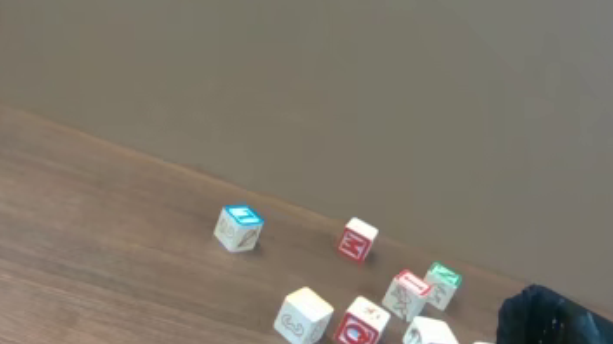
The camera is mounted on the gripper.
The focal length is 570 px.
Measure the pale cream wooden cube at (303, 320) to the green-faced cube at (441, 278), straight line. Answer: 8 in
Before I pick it up, is the pale cream wooden cube at (303, 320) wider than 2 in? Answer: No
How far away from the viewer does the pale cream wooden cube at (303, 320) sit? Answer: 17 in
